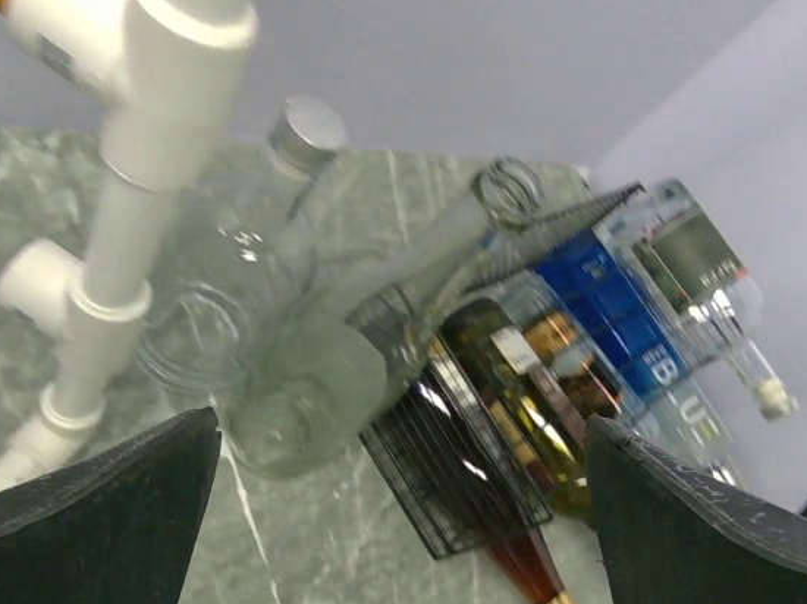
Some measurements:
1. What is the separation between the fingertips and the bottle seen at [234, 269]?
Approx. 10.0 in.
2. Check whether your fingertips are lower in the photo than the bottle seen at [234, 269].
Yes.
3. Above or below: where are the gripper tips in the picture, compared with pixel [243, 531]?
Above.
